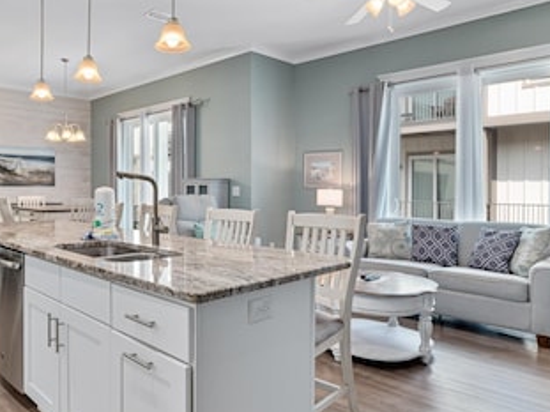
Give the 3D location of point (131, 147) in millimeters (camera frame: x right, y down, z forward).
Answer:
(-2618, -1055, 7854)

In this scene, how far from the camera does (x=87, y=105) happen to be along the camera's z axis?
8476 mm

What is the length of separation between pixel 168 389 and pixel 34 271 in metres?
1.18

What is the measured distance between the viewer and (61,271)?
6.39 ft

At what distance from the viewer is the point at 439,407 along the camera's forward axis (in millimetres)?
2760

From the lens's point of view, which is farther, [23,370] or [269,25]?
[269,25]

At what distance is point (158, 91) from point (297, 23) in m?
2.98

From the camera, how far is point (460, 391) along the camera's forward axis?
2.99m

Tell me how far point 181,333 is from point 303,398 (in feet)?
2.24

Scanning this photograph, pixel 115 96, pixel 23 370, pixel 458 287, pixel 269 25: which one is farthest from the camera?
pixel 115 96

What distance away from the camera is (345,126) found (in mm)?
6025

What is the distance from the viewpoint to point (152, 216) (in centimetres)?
245

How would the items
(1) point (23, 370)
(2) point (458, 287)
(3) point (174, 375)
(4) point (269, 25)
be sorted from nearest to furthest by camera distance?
1. (3) point (174, 375)
2. (1) point (23, 370)
3. (2) point (458, 287)
4. (4) point (269, 25)

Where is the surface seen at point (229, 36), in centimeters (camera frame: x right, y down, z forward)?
(-59, -203, 537)

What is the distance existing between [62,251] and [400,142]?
4556 mm

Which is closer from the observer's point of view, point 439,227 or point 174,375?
point 174,375

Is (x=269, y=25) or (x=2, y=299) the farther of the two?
(x=269, y=25)

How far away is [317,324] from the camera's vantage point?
90.5 inches

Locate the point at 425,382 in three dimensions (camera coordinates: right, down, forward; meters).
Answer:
(0.89, 1.09, 3.10)

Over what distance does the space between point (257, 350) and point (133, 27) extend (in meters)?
4.43

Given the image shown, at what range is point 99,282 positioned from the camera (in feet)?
5.60

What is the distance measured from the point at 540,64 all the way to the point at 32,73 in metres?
6.52

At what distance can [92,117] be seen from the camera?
334 inches
